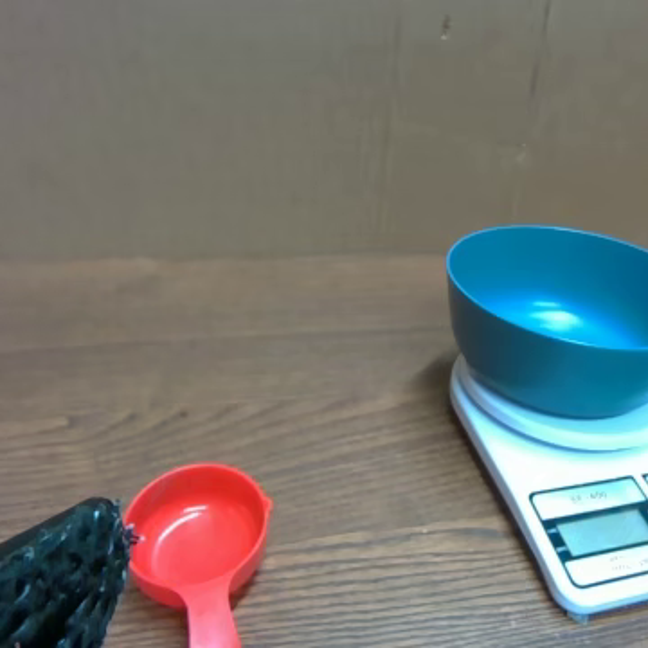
Which of the image's two halves, left or right, should you print if you want the bowl at (584, 317) in the print?
Right.

Hit the bowl at (584, 317) from its right side, as seen in the image: would it move toward the picture's middle?
Yes.

